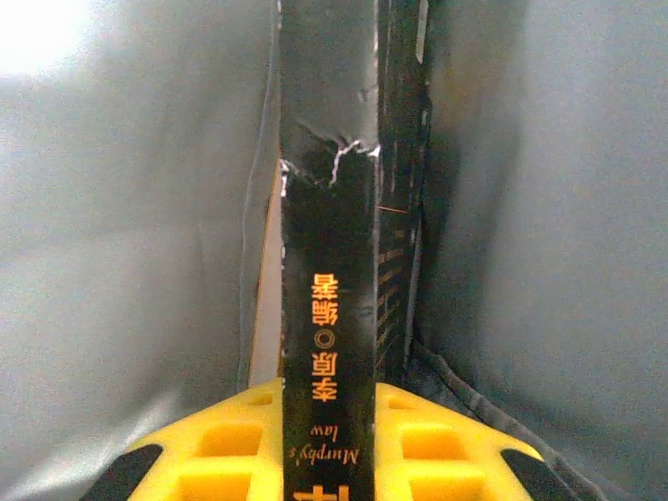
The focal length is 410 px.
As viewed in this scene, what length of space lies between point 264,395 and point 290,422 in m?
0.028

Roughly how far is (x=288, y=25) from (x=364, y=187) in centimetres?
2.3

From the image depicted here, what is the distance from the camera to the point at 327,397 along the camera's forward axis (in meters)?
0.056

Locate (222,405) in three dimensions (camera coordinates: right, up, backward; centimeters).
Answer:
(-2.0, -2.9, -7.7)

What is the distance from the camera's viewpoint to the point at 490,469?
5.8 centimetres

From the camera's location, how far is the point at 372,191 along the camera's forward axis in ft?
0.178

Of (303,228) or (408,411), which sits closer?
(303,228)

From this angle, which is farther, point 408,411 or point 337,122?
point 408,411

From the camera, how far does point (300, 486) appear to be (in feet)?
0.187

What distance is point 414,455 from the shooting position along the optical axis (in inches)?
2.84

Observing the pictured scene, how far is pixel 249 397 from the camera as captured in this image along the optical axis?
0.081m

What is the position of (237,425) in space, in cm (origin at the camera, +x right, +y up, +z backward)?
(-1.6, -3.0, -7.1)

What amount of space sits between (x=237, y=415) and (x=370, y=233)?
0.043 m

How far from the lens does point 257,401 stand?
0.080 meters

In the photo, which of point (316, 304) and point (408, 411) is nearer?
point (316, 304)

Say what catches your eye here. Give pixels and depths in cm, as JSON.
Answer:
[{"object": "black book", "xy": [329, 261], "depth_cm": 5.4}]

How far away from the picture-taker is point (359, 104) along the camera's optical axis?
0.174ft

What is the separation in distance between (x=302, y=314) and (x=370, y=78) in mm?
32
